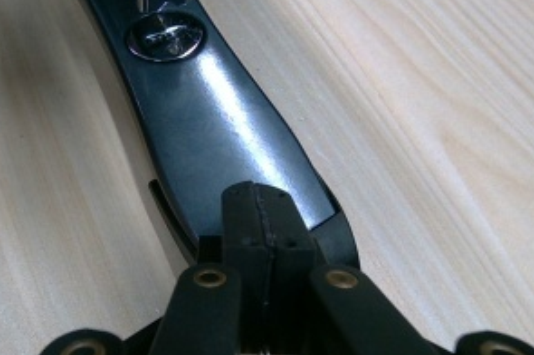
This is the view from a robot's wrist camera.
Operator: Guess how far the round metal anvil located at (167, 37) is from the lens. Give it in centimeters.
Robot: 13.8 cm
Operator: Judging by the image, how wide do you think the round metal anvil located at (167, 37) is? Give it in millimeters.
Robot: 26 mm
